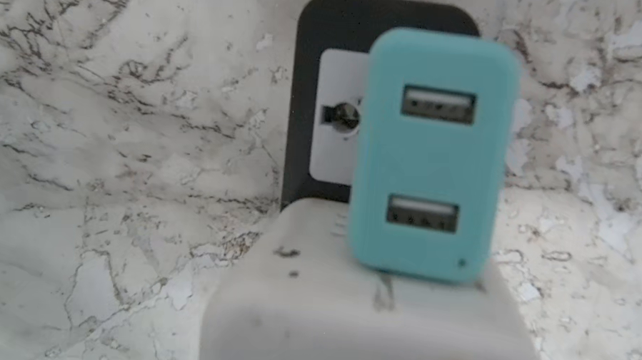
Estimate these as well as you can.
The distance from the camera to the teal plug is 7.8 centimeters.
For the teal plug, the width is 2.4 centimeters.
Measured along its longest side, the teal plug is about 3.9 centimeters.
